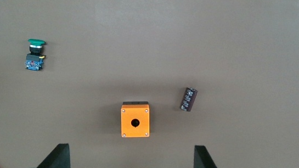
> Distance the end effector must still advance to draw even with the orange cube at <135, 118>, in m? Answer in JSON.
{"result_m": 0.371}
